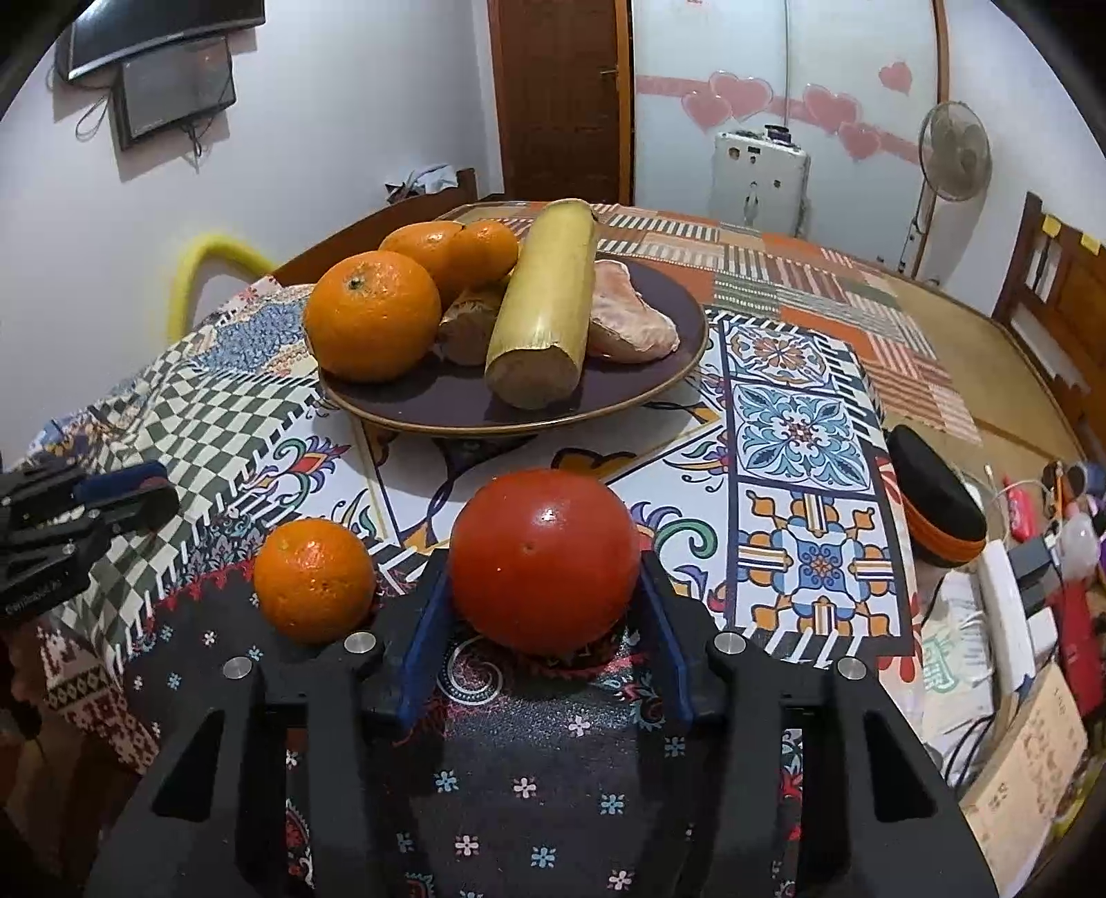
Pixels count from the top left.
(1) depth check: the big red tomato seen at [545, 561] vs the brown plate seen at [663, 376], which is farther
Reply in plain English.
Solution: The brown plate is further.
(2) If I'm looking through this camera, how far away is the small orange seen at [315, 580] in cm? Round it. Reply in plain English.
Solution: 10 centimetres, roughly.
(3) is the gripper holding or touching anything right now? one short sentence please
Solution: it looks like it's got a red tomato between its jaws.
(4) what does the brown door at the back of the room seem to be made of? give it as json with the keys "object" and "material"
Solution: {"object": "brown door", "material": "wood"}
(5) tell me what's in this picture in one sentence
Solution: a black gripper with blue pads is around a red tomato over a colorful patterned cloth, with a small orange fruit beside it, a dark plate of produce behind, and a bedroom with a fan and a white suitcase in the background.
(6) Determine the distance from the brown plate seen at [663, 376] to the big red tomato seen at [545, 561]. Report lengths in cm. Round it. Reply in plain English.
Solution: Estimated: 10 centimetres.
